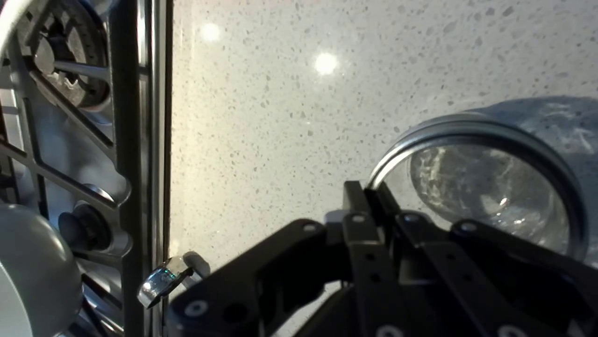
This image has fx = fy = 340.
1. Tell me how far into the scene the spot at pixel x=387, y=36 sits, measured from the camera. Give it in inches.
Roughly 8.1 in.
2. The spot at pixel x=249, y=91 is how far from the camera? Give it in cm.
Roughly 26.2 cm.
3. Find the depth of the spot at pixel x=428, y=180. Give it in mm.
Roughly 220 mm.
